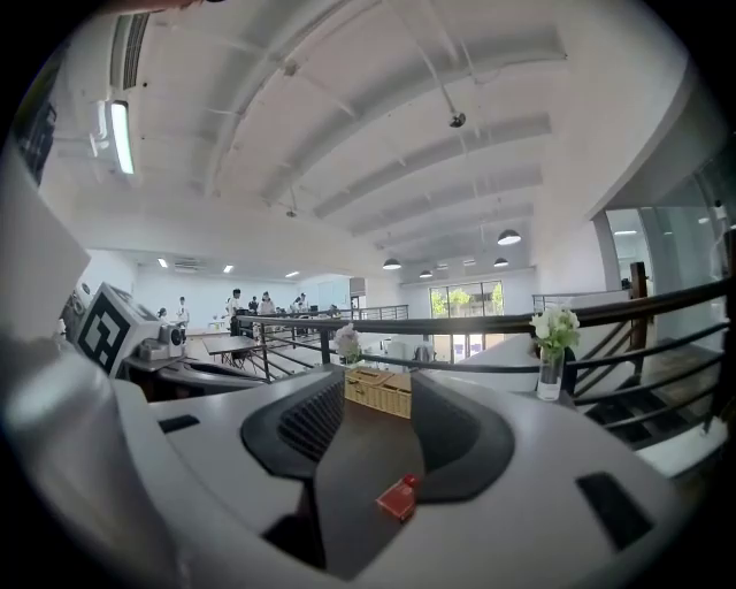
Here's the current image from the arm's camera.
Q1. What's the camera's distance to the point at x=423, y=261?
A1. 579 cm.

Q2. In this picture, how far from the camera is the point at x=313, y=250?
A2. 451 cm.

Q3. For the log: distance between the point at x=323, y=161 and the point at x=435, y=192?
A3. 269 cm.

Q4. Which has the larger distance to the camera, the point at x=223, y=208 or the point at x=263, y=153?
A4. The point at x=223, y=208.

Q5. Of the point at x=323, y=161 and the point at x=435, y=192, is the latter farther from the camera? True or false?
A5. True.

